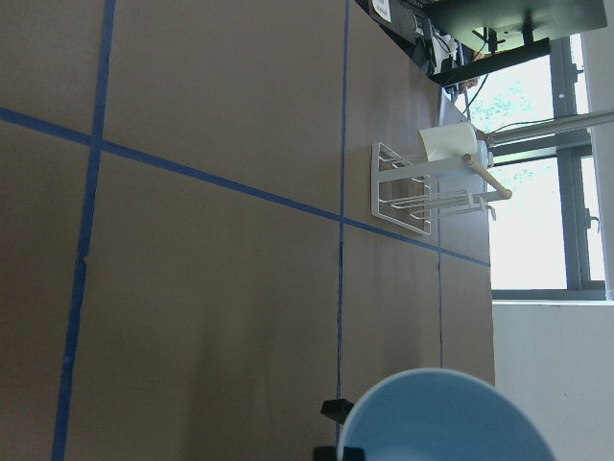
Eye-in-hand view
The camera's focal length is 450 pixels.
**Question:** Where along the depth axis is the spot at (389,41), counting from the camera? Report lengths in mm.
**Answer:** 887 millimeters

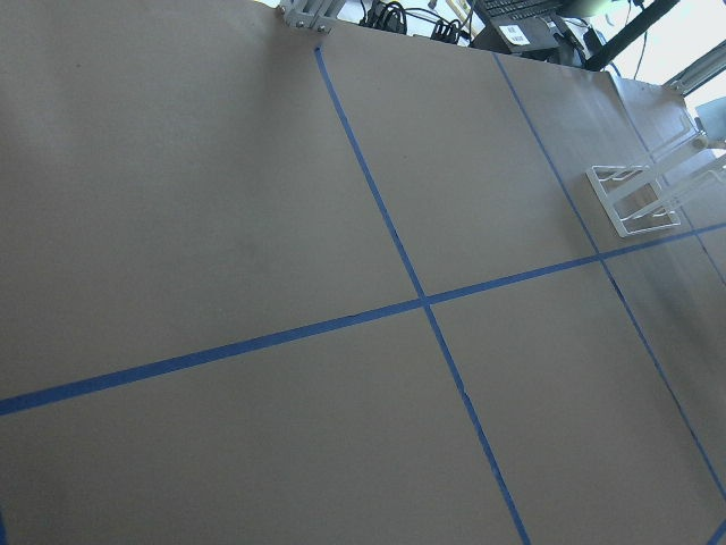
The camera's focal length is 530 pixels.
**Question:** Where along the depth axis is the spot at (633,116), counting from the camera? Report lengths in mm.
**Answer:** 1158 millimeters

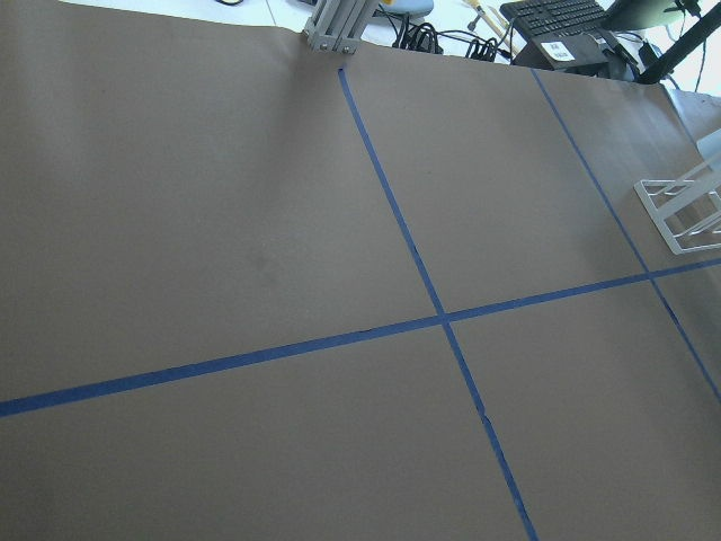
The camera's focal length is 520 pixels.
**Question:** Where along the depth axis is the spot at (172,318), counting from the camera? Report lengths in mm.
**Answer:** 422 millimeters

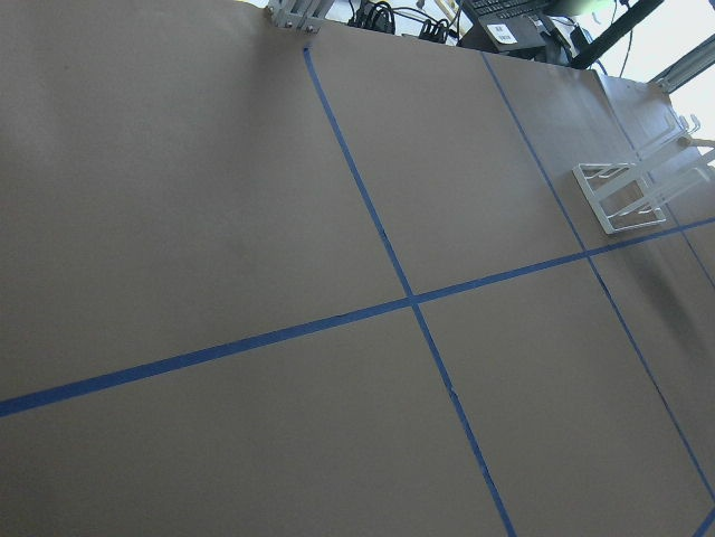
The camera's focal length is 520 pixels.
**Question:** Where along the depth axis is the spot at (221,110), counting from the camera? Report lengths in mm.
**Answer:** 536 millimeters

